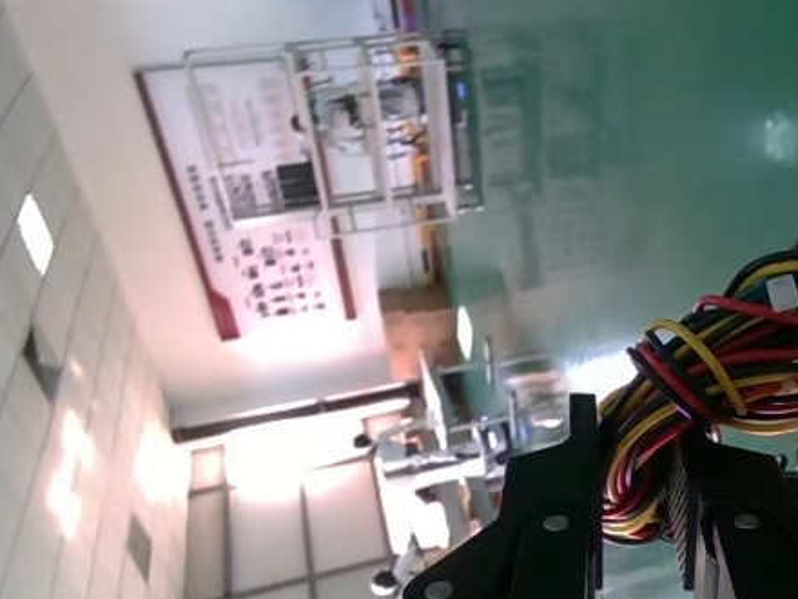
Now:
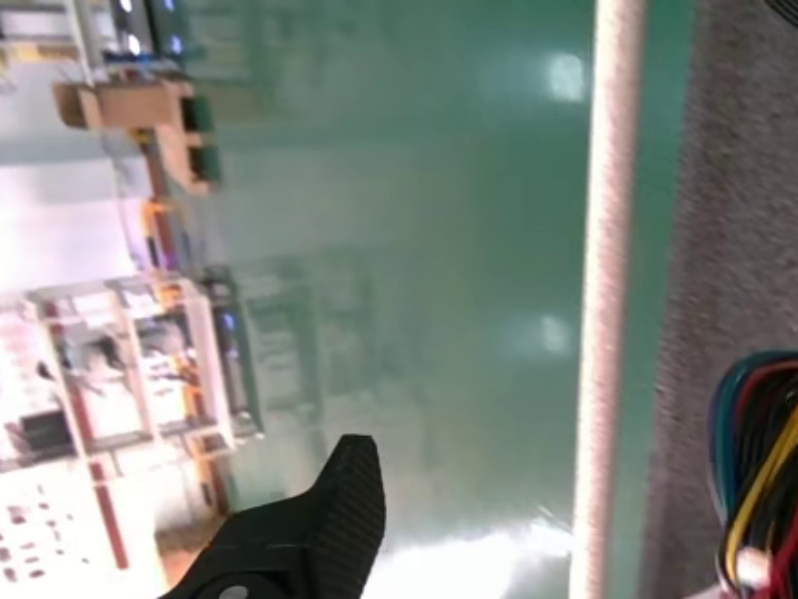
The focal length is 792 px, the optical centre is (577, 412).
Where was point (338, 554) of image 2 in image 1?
on the gripper
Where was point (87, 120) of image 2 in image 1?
out of view
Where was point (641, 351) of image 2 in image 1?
out of view
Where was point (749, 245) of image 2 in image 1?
out of view
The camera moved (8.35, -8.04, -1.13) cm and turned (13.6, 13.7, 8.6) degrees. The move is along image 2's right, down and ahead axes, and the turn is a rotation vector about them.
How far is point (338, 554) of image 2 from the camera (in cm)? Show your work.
Same point in image 1: it moves with the camera, so can't triangulate
Depth ≈ 13.1 cm
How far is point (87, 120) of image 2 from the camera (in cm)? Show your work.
Same point in image 1: out of view, so can't triangulate
Depth ≈ 550.8 cm
